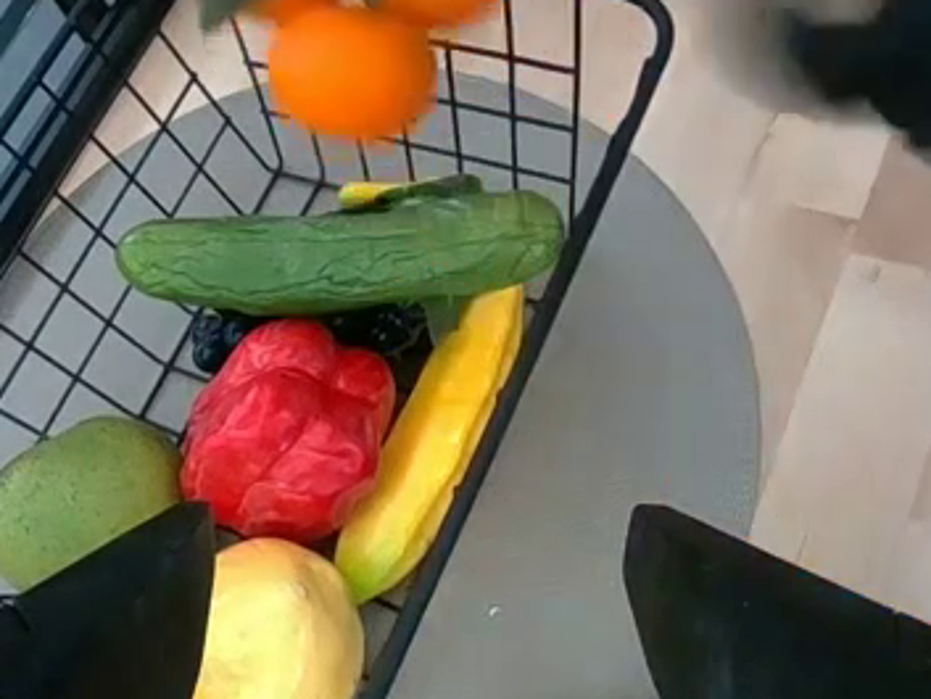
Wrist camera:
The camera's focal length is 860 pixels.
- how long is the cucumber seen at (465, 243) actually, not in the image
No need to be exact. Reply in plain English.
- Around 6 inches, longest side.
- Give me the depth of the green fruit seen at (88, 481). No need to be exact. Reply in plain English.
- 12 inches from the camera.
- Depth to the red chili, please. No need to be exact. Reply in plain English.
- 11 inches from the camera.
